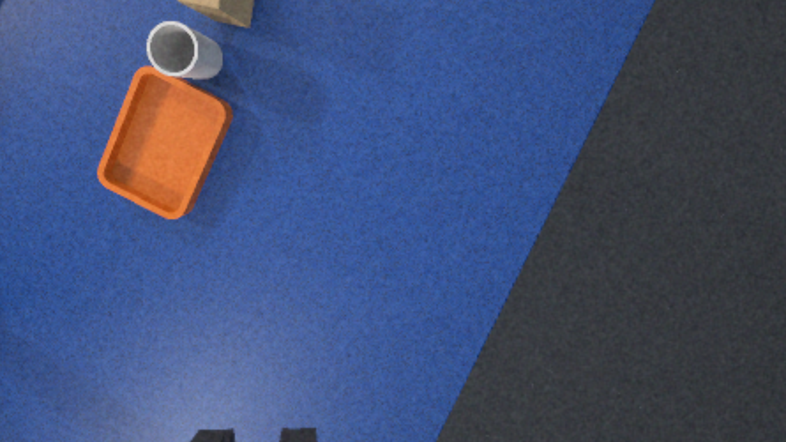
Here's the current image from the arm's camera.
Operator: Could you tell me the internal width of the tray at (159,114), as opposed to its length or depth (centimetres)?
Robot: ~7.3 centimetres
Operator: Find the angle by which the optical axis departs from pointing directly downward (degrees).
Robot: ~13 degrees
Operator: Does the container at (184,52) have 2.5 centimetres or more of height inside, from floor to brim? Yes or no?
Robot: yes
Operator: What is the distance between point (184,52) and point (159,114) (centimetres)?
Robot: ~5.8 centimetres
